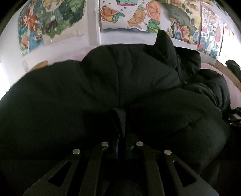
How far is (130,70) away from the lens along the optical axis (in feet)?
0.544

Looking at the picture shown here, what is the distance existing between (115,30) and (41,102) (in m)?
0.372

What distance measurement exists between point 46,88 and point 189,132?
23.3 cm

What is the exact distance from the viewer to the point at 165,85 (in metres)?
0.174

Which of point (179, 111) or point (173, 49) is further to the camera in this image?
point (173, 49)

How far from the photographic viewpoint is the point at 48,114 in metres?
0.105

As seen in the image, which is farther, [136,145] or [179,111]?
[179,111]

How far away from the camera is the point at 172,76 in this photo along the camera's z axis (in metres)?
0.201

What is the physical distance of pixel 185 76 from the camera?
0.723ft

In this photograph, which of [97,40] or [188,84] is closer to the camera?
[188,84]

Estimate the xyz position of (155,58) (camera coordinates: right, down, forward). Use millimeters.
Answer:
(93, -114, 211)

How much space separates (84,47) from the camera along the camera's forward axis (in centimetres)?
34.5

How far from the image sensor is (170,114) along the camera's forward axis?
11.5 centimetres

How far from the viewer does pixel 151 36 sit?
32.7 cm

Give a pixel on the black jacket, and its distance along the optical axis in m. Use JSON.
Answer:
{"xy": [120, 90], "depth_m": 0.148}

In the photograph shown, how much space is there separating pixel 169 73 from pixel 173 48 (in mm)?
93

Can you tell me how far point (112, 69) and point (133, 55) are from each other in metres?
0.069

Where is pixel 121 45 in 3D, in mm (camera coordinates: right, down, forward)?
(1, -131, 190)
